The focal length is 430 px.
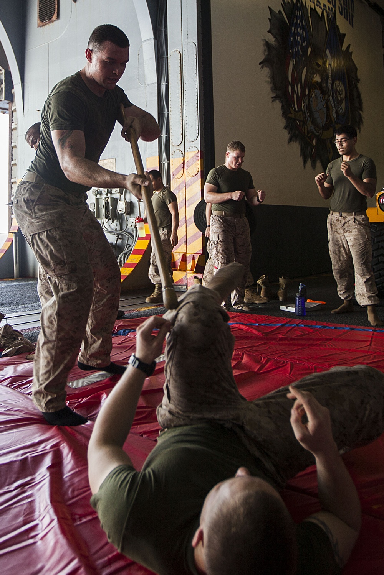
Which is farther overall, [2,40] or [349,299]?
[2,40]

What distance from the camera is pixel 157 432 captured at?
68.2 inches

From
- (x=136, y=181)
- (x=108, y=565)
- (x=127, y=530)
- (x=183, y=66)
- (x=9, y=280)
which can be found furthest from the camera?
(x=9, y=280)

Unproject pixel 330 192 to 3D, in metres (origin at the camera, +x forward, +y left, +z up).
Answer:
(4.18, -1.34, 0.93)

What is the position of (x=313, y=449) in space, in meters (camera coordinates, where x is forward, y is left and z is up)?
(0.98, -0.28, -0.37)

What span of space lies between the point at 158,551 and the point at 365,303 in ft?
10.9

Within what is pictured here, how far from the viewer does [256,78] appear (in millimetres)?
6535

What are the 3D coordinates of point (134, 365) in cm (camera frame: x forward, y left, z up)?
(113, 15, -20)

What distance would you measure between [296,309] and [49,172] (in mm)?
2883

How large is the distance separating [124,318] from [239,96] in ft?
12.9

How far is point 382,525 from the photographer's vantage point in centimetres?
115

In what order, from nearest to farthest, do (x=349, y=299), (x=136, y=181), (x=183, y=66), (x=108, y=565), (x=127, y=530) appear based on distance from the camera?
(x=127, y=530) → (x=108, y=565) → (x=136, y=181) → (x=349, y=299) → (x=183, y=66)

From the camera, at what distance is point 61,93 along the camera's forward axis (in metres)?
1.90

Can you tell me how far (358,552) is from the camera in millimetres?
1062

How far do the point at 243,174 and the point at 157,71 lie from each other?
2.67 metres

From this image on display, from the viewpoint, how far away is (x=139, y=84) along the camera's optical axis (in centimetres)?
653

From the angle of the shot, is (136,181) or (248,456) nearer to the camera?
(248,456)

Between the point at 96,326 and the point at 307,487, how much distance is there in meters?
1.39

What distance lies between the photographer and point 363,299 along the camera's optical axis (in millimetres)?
3779

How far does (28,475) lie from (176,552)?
31.9 inches

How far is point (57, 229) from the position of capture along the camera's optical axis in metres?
1.88

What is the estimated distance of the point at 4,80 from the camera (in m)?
8.80

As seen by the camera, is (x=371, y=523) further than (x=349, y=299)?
No
